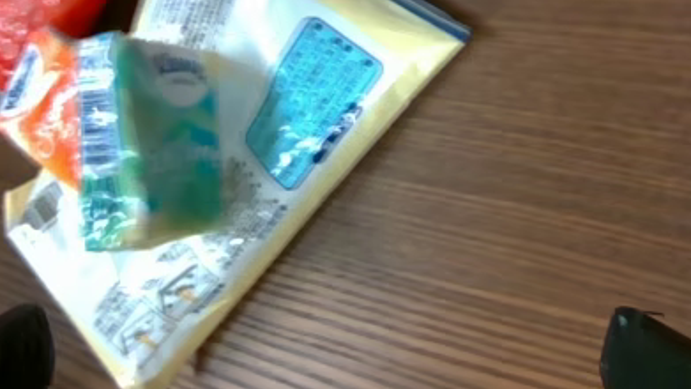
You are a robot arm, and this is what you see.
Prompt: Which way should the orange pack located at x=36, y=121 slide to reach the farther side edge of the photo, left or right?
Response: right

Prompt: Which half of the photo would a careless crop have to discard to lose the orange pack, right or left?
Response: left

